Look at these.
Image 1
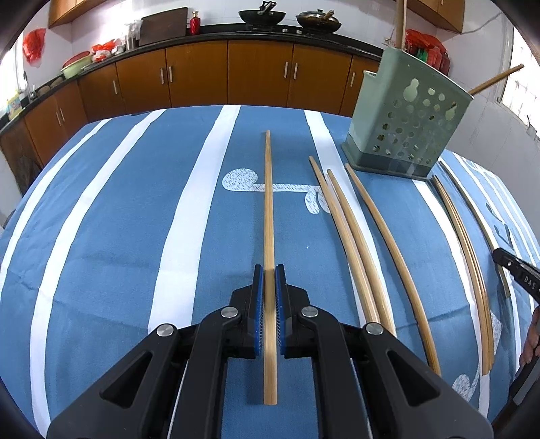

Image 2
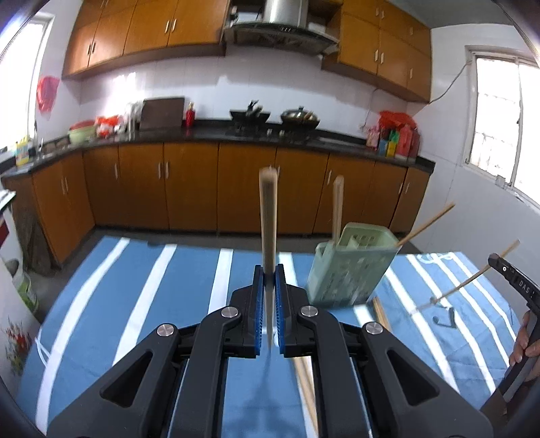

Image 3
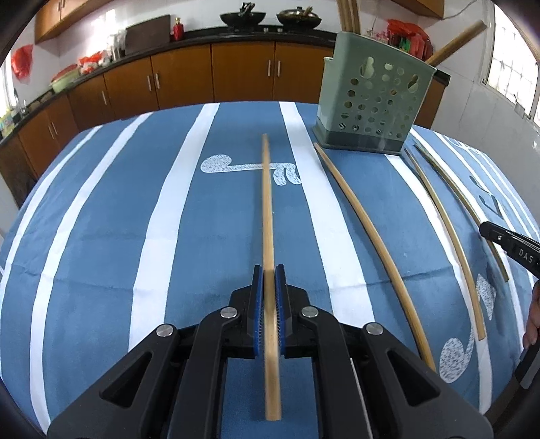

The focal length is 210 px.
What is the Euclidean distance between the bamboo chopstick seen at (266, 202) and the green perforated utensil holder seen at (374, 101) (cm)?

17.1

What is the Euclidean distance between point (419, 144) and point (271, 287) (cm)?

36.0

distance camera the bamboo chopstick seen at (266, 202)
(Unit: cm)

16.5

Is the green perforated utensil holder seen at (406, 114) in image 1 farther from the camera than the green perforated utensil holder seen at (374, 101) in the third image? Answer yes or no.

No

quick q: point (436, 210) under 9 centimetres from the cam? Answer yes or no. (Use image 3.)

No

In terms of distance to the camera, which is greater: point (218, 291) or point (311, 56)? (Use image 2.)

point (311, 56)

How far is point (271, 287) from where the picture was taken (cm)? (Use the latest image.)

11.7

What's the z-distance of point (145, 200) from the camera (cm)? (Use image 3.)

16.7

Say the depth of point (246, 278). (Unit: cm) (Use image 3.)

12.7

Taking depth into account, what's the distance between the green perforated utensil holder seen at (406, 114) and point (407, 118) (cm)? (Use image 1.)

0.5

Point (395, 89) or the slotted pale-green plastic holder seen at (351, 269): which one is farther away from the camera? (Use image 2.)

point (395, 89)

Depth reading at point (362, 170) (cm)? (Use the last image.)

21.0

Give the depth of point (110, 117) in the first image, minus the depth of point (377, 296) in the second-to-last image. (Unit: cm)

66.4

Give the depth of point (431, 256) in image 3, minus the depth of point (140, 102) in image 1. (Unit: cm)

-88.5

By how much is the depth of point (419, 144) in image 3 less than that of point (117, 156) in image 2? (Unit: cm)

85.3

